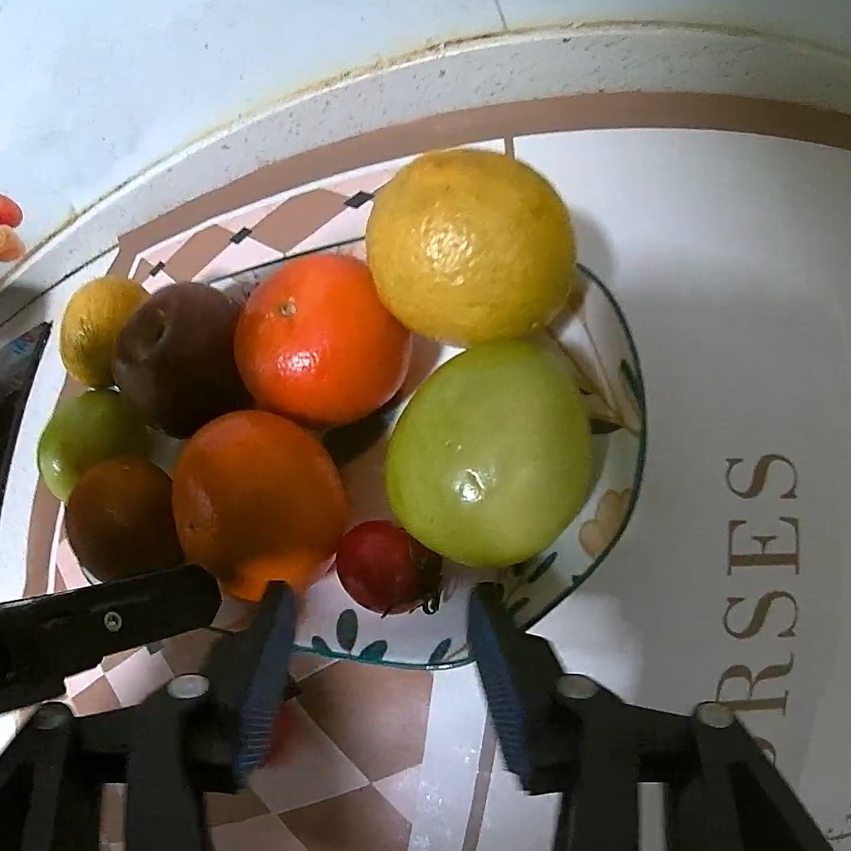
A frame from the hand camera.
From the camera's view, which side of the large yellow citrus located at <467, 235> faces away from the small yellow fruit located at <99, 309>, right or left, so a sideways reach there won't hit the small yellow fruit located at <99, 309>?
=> right
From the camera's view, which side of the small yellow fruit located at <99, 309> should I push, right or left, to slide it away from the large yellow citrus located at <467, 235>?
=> right
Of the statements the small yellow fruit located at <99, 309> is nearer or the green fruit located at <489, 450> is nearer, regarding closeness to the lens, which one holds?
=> the green fruit is nearer
